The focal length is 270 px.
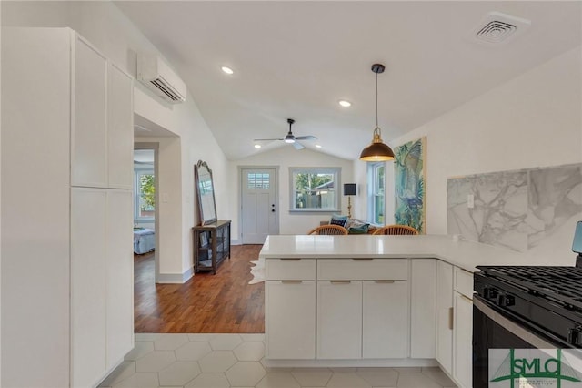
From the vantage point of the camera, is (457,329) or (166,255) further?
(166,255)

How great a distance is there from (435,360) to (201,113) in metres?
4.59

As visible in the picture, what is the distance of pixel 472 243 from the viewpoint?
2.37 metres

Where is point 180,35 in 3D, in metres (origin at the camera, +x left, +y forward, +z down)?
(1.06, 2.61, -1.51)

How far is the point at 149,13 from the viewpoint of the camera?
2.34 metres

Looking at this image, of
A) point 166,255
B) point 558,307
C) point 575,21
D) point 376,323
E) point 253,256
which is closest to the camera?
point 558,307

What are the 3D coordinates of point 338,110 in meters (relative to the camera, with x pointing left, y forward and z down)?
(-0.64, 3.63, -1.11)

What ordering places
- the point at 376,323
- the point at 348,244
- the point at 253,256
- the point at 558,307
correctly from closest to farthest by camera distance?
the point at 558,307, the point at 376,323, the point at 348,244, the point at 253,256

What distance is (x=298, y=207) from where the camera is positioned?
24.0 ft

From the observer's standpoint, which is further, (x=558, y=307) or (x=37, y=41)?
(x=37, y=41)

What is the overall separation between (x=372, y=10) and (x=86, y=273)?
2380mm

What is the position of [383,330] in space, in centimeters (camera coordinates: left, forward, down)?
(-66, 194, 97)

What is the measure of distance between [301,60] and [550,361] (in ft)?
8.33

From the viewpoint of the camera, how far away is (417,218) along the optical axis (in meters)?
3.49

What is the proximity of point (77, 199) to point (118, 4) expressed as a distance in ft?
5.93

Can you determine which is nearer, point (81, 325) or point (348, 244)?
point (81, 325)

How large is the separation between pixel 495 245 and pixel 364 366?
1.39 m

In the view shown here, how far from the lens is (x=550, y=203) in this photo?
1646mm

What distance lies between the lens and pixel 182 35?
260 centimetres

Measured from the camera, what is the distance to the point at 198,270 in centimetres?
438

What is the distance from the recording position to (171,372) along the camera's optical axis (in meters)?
1.96

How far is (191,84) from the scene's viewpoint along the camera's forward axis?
3.85 meters

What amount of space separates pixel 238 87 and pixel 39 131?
2.52 metres
